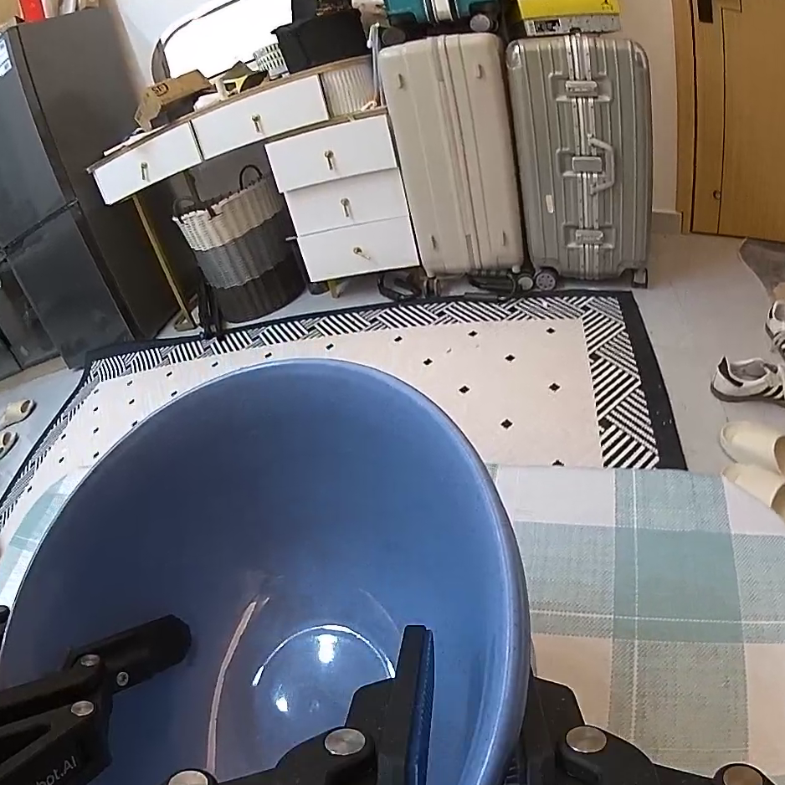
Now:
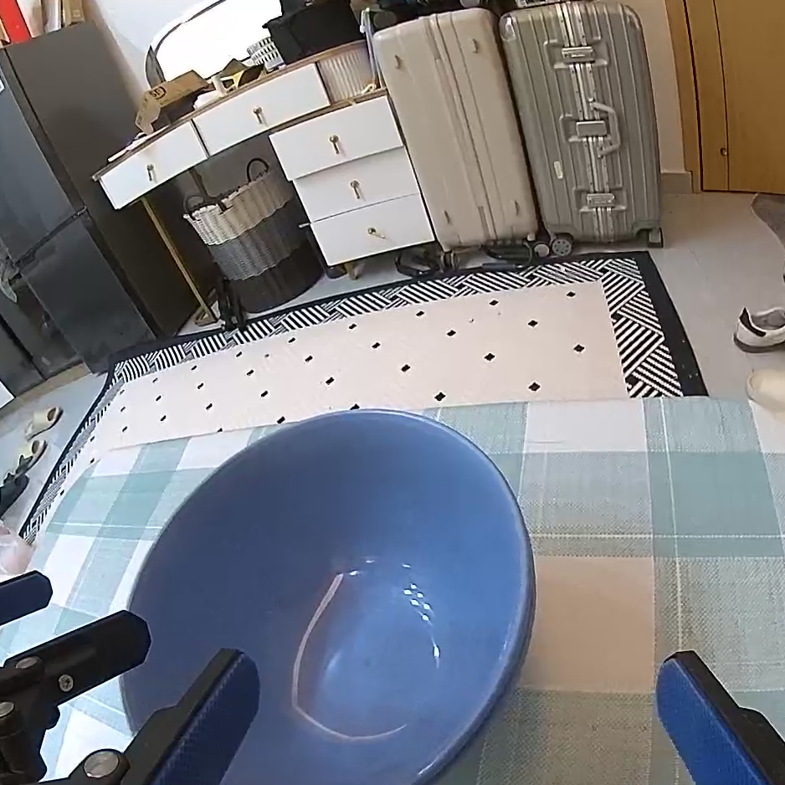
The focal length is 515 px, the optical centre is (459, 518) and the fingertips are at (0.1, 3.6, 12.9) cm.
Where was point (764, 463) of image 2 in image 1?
[732, 544]
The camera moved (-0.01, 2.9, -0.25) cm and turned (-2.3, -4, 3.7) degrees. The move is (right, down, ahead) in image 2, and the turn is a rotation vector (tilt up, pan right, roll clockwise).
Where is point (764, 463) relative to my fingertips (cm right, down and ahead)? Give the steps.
In image 1: (732, 544)
Lens distortion: too large to triangulate
Depth ≈ 28.9 cm
Right of the camera ≈ 19.7 cm
Down from the camera ≈ -3.6 cm
Offset = (right, down, depth) - fingertips = (19.7, -3.6, 28.9) - (0.1, 3.6, 12.9) = (19.6, -7.2, 16.0) cm
Is that point where the fingertips would close? no
